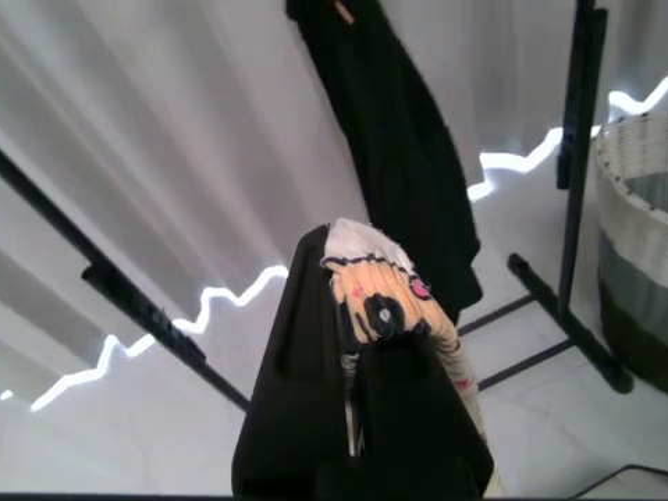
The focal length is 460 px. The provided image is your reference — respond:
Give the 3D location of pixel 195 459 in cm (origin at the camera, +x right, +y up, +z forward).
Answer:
(-34.7, -52.7, 109.8)

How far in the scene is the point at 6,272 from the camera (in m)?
1.04

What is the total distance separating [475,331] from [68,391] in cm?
120.4

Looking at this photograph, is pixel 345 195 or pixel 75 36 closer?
pixel 75 36

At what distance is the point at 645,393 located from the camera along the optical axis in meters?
0.96

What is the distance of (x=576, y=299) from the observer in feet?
3.61

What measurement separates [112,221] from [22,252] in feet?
0.74

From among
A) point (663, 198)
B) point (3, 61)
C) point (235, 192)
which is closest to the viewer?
point (3, 61)

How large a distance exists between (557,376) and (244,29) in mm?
986

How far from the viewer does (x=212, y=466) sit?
107.7 cm

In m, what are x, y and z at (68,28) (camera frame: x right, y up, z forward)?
(-0.473, 0.397, 0.764)

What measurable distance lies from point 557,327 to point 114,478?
116.2 centimetres

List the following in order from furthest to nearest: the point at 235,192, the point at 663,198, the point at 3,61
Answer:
the point at 235,192
the point at 663,198
the point at 3,61

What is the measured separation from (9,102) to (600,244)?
1.15 m

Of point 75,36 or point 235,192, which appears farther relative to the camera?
point 235,192

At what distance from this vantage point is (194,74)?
904 millimetres

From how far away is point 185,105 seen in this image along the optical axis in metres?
0.94

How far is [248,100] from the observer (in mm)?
987

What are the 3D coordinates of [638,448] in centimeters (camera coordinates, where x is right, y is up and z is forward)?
(57.6, -37.9, 90.4)

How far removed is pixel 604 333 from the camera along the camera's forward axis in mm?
1029

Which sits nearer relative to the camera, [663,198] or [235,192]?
[663,198]

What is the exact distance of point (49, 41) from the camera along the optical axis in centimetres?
76.5

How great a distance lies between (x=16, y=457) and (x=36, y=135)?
38.38 inches
